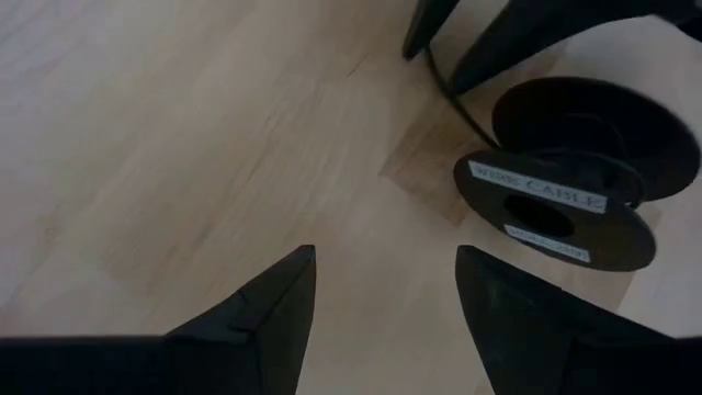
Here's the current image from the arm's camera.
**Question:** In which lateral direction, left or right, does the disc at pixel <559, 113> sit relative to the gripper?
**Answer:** Right.

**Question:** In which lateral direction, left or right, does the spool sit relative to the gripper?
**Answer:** Right.

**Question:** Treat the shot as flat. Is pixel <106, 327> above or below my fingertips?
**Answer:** Below.

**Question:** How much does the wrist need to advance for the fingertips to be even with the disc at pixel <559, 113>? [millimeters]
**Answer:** Around 24 millimeters.

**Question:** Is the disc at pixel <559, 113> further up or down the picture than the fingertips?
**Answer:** Up.

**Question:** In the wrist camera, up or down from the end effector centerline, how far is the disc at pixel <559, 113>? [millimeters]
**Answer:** Up by 43 millimeters.

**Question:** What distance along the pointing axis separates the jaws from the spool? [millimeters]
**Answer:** Around 12 millimeters.

